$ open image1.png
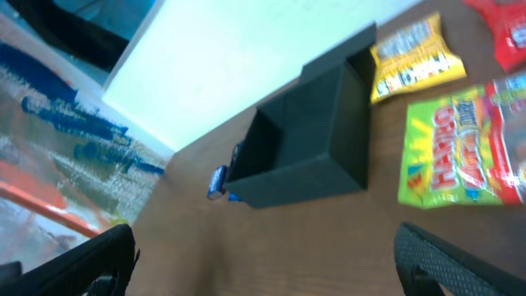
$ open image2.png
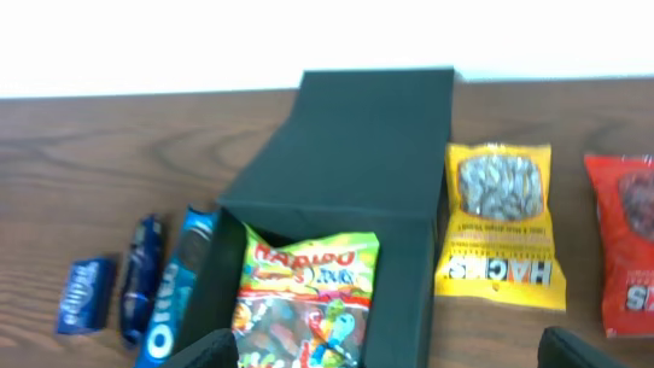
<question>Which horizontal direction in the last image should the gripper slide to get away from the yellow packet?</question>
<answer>Left.</answer>
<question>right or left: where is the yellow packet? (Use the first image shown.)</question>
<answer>Right.</answer>
